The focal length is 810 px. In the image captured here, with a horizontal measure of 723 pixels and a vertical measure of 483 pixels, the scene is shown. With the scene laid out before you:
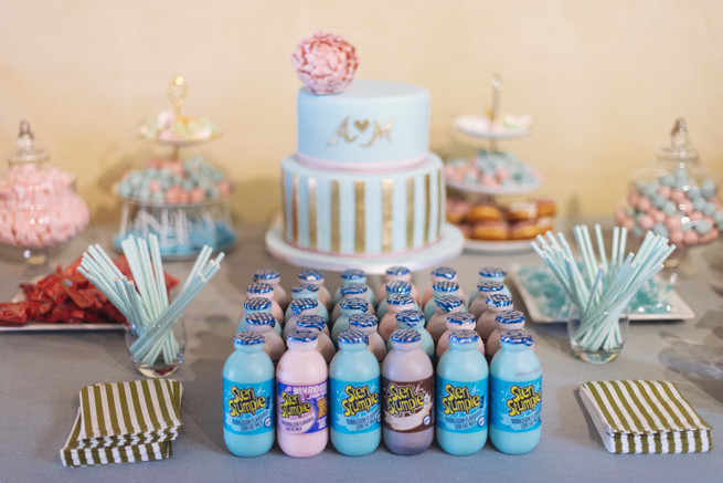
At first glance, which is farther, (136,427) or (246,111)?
(246,111)

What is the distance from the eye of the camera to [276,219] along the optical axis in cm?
193

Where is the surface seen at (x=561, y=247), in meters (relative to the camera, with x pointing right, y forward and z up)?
(0.35, 1.42, -0.01)

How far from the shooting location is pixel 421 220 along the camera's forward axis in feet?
5.08

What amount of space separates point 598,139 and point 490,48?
1.24 ft

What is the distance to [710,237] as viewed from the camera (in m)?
1.64

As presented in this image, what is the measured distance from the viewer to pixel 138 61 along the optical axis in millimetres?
2014

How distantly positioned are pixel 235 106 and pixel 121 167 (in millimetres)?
336

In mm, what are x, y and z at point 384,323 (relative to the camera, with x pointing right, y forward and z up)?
(33, 1132, -115)

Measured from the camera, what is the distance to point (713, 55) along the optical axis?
206 cm

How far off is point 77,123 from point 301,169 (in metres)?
0.81

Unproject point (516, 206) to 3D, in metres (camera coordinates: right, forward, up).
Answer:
(0.36, 1.86, 0.08)

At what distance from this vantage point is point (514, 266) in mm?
1665

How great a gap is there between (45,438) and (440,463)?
0.52 meters

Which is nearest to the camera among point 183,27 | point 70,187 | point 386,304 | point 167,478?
point 167,478

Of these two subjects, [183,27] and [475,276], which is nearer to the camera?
[475,276]

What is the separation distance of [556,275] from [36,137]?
140 centimetres

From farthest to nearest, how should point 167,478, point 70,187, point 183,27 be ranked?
1. point 183,27
2. point 70,187
3. point 167,478

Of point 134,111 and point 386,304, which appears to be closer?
point 386,304

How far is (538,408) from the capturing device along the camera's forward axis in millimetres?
1020

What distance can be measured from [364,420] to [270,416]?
12 cm

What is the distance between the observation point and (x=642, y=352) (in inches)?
52.4

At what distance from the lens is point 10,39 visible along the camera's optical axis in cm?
198
